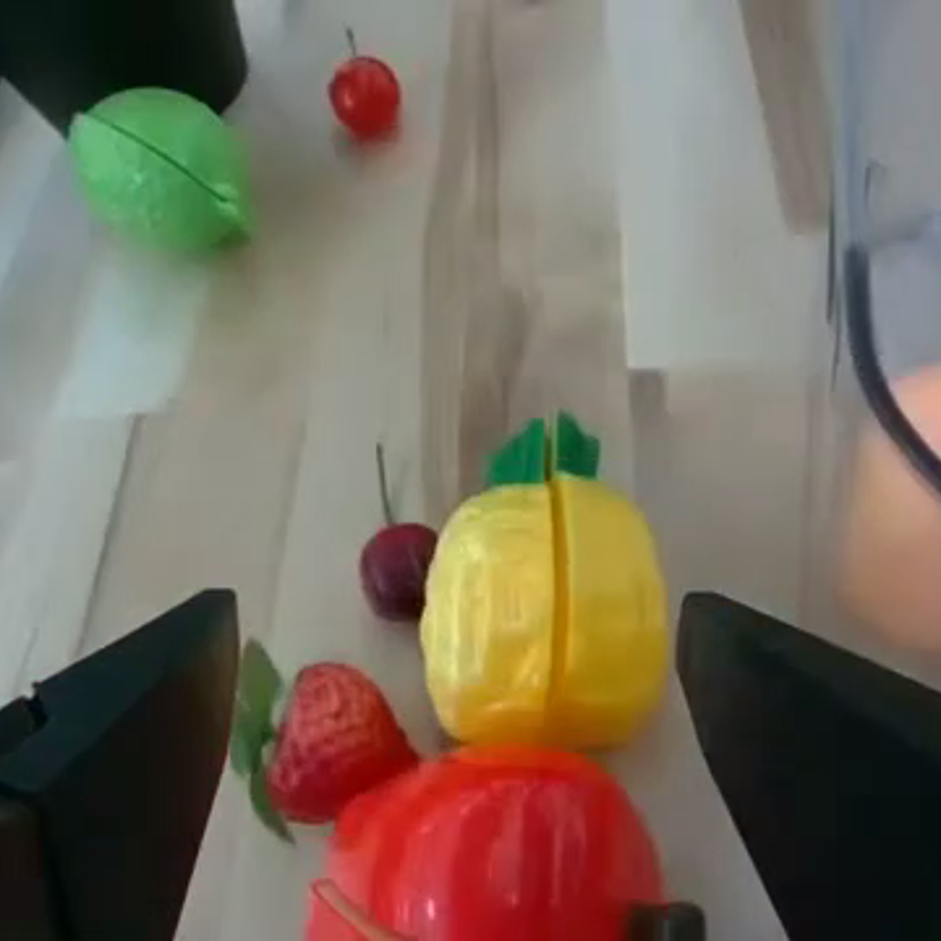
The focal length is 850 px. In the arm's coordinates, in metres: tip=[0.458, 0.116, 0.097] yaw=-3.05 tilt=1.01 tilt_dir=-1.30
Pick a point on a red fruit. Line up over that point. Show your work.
Red fruit: pixel (495, 842)
Where the gripper would land: (516, 744)
Error right in the image ≈ -0.004 m
Error up in the image ≈ -0.018 m
Image right, in the arm's axes = (cos(yaw), sin(yaw)) = (cos(-3.05), sin(-3.05)) = (-0.996, -0.091)
Image up, in the arm's axes = (-sin(yaw), cos(yaw)) = (0.091, -0.996)
Move = error right · image right + error up · image up = -0.004 · (-0.996, -0.091) + (-0.018) · (0.091, -0.996) = (0.002, 0.018) m
Target = tip + move = (0.458, 0.116) + (0.002, 0.018) = (0.460, 0.134) m
Distance to move = √(0.002² + 0.018²) = 0.018 m
Lined up to begin with (within 0.02 m)? 0.018 < 0.02, so yes
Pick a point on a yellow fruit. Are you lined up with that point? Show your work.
Yellow fruit: pixel (547, 615)
Where the gripper would land: (516, 744)
Error right in the image ≈ 0.008 m
Error up in the image ≈ 0.020 m
Image right, in the arm's axes = (cos(yaw), sin(yaw)) = (cos(-3.05), sin(-3.05)) = (-0.996, -0.091)
Image up, in the arm's axes = (-sin(yaw), cos(yaw)) = (0.091, -0.996)
Move = error right · image right + error up · image up = 0.008 · (-0.996, -0.091) + 0.020 · (0.091, -0.996) = (-0.006, -0.021) m
Target = tip + move = (0.458, 0.116) + (-0.006, -0.021) = (0.452, 0.095) m
Distance to move = √((-0.006)² + (-0.021)²) = 0.022 m
Lined up (within 0.02 m)? 0.022 ≥ 0.02, so no
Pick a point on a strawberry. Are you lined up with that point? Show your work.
Strawberry: pixel (322, 746)
Where the gripper would land: (516, 744)
Error right in the image ≈ -0.039 m
Error up in the image ≈ 0.007 m
Image right, in the arm's axes = (cos(yaw), sin(yaw)) = (cos(-3.05), sin(-3.05)) = (-0.996, -0.091)
Image up, in the arm's axes = (-sin(yaw), cos(yaw)) = (0.091, -0.996)
Move = error right · image right + error up · image up = -0.039 · (-0.996, -0.091) + 0.007 · (0.091, -0.996) = (0.039, -0.003) m
Target = tip + move = (0.458, 0.116) + (0.039, -0.003) = (0.497, 0.113) m
Distance to move = √(0.039² + (-0.003)²) = 0.039 m
Lined up (within 0.02 m)? 0.039 ≥ 0.02, so no
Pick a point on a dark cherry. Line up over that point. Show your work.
Dark cherry: pixel (398, 568)
Where the gripper would land: (516, 744)
Error right in the image ≈ -0.025 m
Error up in the image ≈ 0.047 m
Image right, in the arm's axes = (cos(yaw), sin(yaw)) = (cos(-3.05), sin(-3.05)) = (-0.996, -0.091)
Image up, in the arm's axes = (-sin(yaw), cos(yaw)) = (0.091, -0.996)
Move = error right · image right + error up · image up = -0.025 · (-0.996, -0.091) + 0.047 · (0.091, -0.996) = (0.029, -0.045) m
Target = tip + move = (0.458, 0.116) + (0.029, -0.045) = (0.487, 0.071) m
Distance to move = √(0.029² + (-0.045)²) = 0.054 m
Lined up to begin with (within 0.02 m)? 0.054 ≥ 0.02, so no
